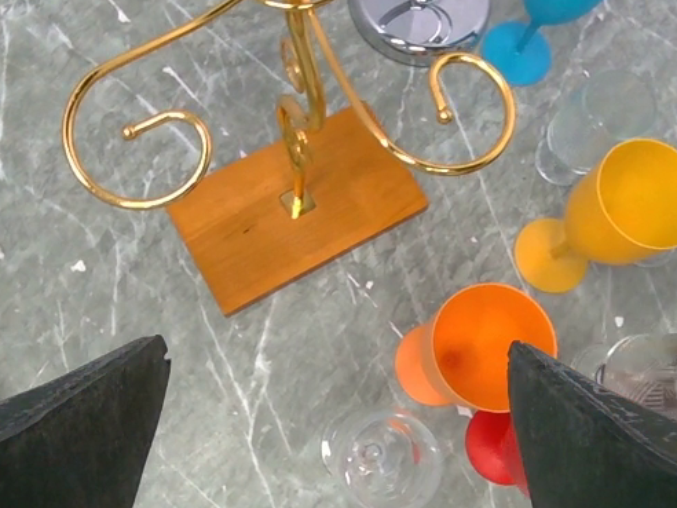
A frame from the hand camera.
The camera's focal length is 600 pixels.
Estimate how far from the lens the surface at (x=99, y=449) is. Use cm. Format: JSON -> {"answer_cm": 11.2}
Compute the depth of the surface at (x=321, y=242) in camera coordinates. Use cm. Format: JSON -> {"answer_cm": 53.6}
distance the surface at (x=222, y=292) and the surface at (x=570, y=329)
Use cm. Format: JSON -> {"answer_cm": 32.5}
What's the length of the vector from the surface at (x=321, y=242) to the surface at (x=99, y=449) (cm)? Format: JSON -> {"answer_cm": 42.8}
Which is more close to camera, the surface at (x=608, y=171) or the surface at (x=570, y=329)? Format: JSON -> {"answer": "surface at (x=608, y=171)"}
